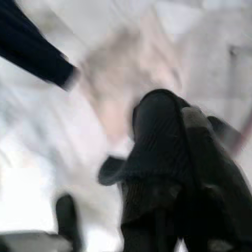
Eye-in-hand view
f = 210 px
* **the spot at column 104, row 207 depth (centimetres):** 64.2
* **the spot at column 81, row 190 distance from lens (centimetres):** 66.0
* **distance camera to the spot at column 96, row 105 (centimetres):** 70.1
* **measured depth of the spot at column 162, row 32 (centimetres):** 71.2
